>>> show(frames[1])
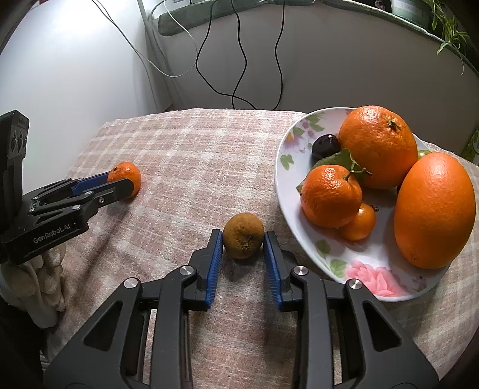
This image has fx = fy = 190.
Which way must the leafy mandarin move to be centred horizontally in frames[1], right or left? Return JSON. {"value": "left"}
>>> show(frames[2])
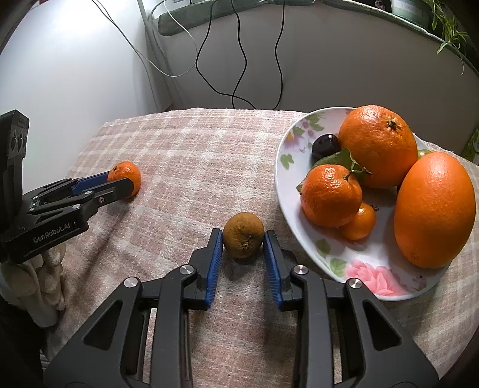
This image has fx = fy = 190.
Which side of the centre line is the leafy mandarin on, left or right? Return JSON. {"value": "right"}
